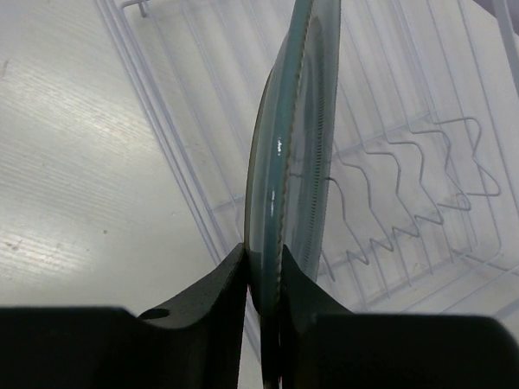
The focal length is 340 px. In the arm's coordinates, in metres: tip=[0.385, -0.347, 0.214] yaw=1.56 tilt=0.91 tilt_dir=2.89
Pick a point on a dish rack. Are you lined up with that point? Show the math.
Dish rack: at (427, 232)
Going straight down, the gripper lands at: (213, 224)
Gap right in the picture: about 0.250 m
Gap up in the picture: about -0.011 m
Picture right, in the arm's axes = (cos(yaw), sin(yaw)) = (cos(1.56), sin(1.56)) = (0.011, 1.000)
Picture up, in the arm's axes = (-sin(yaw), cos(yaw)) = (-1.000, 0.011)
Move = gap right * picture right + gap up * picture up = 0.250 * (0.011, 1.000) + (-0.011) * (-1.000, 0.011) = (0.014, 0.250) m
Target = tip + move = (0.385, -0.347) + (0.014, 0.250) = (0.399, -0.097) m
Length of the move = sqrt(0.014^2 + 0.250^2) = 0.250 m
Lined up (within 0.02 m)? 0.250 >= 0.02, so no
